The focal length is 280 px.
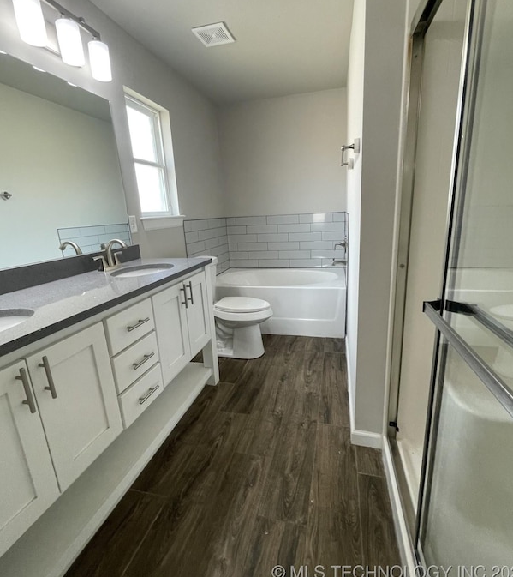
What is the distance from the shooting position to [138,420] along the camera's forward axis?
1562 mm

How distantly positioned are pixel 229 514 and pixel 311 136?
3.40 meters

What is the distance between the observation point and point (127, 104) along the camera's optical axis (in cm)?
203

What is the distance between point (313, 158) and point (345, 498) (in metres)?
3.14

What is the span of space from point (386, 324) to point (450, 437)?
57cm

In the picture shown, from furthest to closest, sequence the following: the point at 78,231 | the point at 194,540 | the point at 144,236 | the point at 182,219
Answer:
the point at 182,219
the point at 144,236
the point at 78,231
the point at 194,540

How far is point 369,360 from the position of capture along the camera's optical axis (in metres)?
1.35

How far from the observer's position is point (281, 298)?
2782 millimetres

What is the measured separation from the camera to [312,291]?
2.66 meters

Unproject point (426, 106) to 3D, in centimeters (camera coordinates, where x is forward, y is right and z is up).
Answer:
(102, 64, 68)

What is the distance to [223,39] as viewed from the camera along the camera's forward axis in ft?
6.51

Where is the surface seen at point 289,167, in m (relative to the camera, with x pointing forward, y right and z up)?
(3.28, 0.40, 1.45)

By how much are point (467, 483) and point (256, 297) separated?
86.1 inches

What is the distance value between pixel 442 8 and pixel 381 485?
5.99 ft

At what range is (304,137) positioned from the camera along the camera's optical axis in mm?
3150

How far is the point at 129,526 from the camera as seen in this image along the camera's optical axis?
3.76ft

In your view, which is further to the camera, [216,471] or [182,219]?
[182,219]

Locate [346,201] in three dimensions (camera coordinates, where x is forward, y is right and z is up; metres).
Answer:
(3.00, 0.98, 0.95)

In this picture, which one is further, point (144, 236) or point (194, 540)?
point (144, 236)

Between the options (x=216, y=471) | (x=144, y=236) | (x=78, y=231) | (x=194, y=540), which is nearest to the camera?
(x=194, y=540)

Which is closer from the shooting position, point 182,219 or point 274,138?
point 182,219

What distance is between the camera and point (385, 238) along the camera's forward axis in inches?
47.7

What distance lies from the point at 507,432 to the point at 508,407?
0.83 ft
